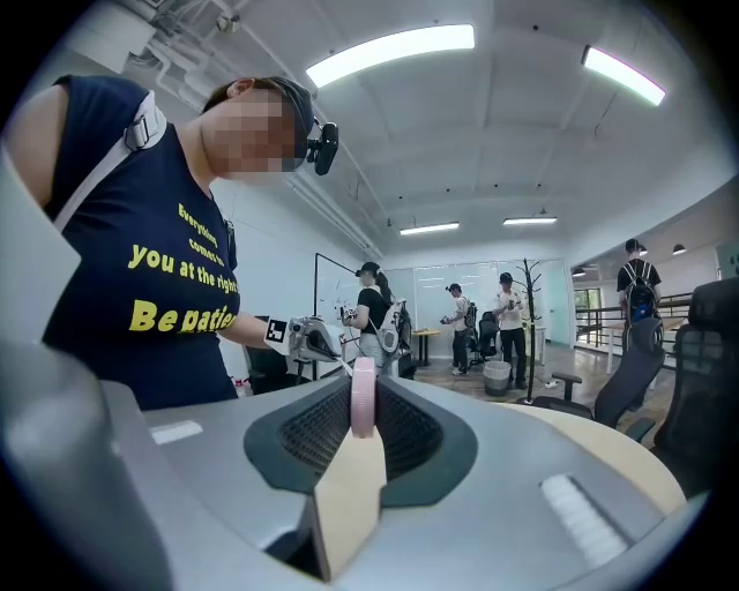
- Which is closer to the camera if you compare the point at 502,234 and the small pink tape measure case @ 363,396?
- The small pink tape measure case @ 363,396.
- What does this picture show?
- A wide fisheye view from a gripper holding a pink, rounded object, with a person in a navy T-shirt and head-mounted camera close by on the left and several other people standing in a bright office behind.
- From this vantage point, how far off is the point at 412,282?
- Around 4.52m.
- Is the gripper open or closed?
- Closed on an object
